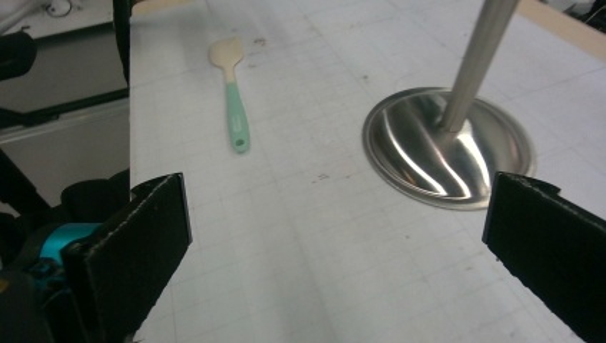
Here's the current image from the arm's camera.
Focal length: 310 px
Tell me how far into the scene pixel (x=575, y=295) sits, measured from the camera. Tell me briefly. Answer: The picture puts pixel (x=575, y=295) at a depth of 0.065 m.
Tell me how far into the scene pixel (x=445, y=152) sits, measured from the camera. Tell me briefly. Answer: The picture puts pixel (x=445, y=152) at a depth of 0.266 m.
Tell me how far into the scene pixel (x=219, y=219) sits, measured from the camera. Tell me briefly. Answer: The picture puts pixel (x=219, y=219) at a depth of 0.249 m.
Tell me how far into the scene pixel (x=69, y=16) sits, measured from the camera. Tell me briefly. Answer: The picture puts pixel (x=69, y=16) at a depth of 1.767 m.
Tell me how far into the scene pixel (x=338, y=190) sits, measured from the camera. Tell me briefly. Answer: The picture puts pixel (x=338, y=190) at a depth of 0.258 m.
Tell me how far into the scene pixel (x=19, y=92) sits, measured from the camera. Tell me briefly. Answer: The picture puts pixel (x=19, y=92) at a depth of 1.467 m.
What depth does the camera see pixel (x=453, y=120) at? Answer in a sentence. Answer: Relative to the camera, pixel (x=453, y=120) sits at a depth of 0.260 m.
